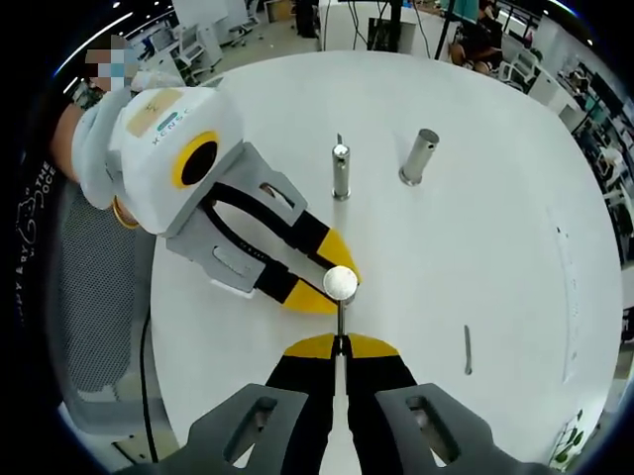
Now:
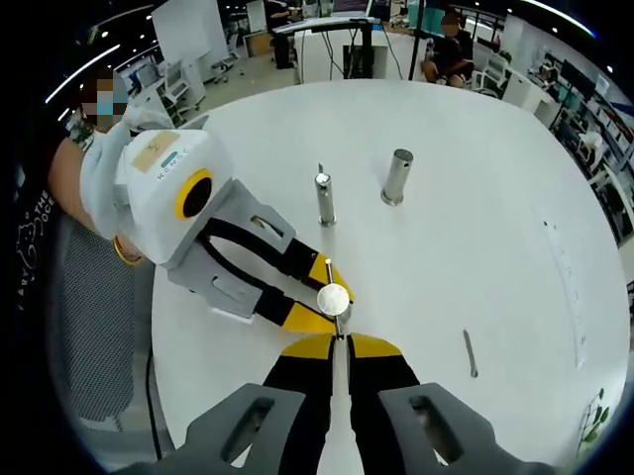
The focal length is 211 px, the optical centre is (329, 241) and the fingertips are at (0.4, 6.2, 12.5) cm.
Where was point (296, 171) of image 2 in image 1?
[313, 140]
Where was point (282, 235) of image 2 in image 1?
[293, 205]
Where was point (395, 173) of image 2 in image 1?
[418, 153]
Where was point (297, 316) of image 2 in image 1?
[300, 294]
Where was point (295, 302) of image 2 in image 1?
[299, 279]
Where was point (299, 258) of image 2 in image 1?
[308, 233]
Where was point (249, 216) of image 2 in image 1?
[258, 182]
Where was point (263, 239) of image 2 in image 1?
[271, 209]
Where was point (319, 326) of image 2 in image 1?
[322, 306]
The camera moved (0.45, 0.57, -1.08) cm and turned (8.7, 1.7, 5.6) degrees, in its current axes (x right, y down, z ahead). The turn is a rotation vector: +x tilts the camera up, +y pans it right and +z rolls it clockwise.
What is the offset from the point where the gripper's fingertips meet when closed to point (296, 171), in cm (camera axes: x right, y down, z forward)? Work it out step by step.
Same point in image 1: (313, 140)
Lens distortion: small
Without the rotation = (313, 140) rotated by (-8.7, -1.7, -5.6) degrees = (300, 179)
Disparity in y = 179 − 171 = 8 px, too small to triangulate
Depth ≈ 25.6 cm
Right of the camera ≈ -4.2 cm
Down from the camera ≈ -9.0 cm
From the fingertips = (right, down, depth) − fingertips = (-4.2, -9.0, 25.6) − (0.4, 6.2, 12.5) = (-4.6, -15.2, 13.1) cm
Would the fingertips close on that exact spot? no
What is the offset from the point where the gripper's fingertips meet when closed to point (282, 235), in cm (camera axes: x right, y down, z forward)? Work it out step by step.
Same point in image 1: (293, 205)
Lens distortion: small
Without the rotation = (293, 205) rotated by (-8.7, -1.7, -5.6) degrees = (285, 241)
Disparity in y = 241 − 235 = 6 px, too small to triangulate
Depth ≈ 14.6 cm
Right of the camera = (x − centre x) × depth / focal length = (282 − 329) × 14.6 / 211 = -3.3 cm
Down from the camera = (y − centre y) × depth / focal length = (235 − 241) × 14.6 / 211 = -0.4 cm
From the fingertips = (right, down, depth) − fingertips = (-3.3, -0.4, 14.6) − (0.4, 6.2, 12.5) = (-3.7, -6.6, 2.1) cm
Would the fingertips close on that exact spot? no
